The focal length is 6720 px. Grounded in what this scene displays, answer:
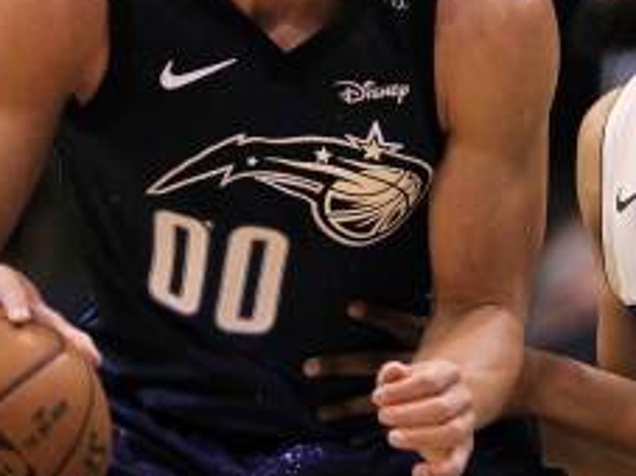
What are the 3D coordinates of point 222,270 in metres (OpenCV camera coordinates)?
(-0.16, 0.05, 11.36)

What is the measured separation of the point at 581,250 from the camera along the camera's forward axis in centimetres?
2071

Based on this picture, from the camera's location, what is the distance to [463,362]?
10.8m

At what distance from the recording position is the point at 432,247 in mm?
11383

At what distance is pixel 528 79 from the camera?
11352 millimetres

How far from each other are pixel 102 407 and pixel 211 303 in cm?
86

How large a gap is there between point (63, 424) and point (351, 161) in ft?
3.57

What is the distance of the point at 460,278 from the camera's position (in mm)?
11304

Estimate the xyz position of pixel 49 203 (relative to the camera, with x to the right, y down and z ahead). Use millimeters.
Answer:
(-946, -123, 23708)

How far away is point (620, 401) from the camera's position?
36.7 feet

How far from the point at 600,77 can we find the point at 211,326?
11747mm

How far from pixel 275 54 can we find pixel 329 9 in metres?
0.15

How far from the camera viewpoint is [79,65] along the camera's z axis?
36.7 ft

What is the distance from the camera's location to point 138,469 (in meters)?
11.4

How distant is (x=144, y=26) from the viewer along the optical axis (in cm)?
1124

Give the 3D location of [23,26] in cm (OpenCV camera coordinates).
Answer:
(-48, -35, 1104)

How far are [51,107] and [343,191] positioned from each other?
53 centimetres

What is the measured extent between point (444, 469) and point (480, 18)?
121 cm
